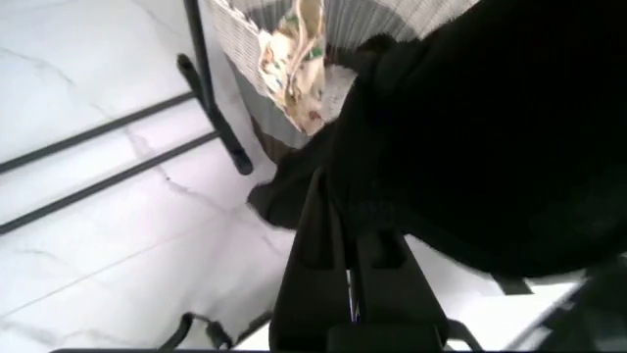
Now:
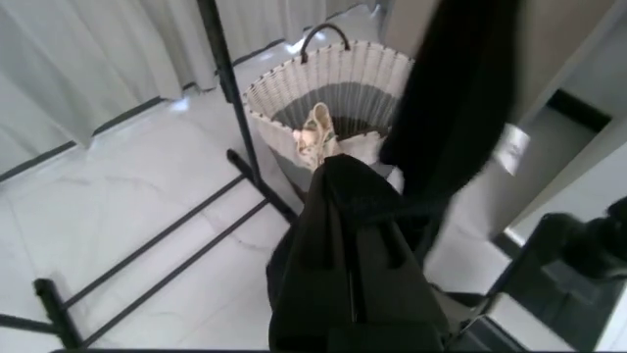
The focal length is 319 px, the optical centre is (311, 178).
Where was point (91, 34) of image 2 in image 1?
out of view
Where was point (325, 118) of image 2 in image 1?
[316, 19]
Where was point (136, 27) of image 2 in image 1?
out of view
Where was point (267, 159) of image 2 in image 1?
[229, 79]
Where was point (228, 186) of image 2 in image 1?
[169, 103]
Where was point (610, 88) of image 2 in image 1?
out of view
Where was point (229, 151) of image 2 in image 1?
[182, 57]
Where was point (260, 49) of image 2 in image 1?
out of view
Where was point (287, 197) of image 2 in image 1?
[243, 136]
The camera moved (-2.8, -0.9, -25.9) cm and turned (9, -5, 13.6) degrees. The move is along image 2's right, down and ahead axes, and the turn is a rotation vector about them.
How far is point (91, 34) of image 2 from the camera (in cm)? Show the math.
Match in image 1: out of view, so can't triangulate
Estimated depth: about 108.5 cm
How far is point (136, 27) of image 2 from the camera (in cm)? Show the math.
Match in image 1: out of view, so can't triangulate
Estimated depth: about 114.3 cm
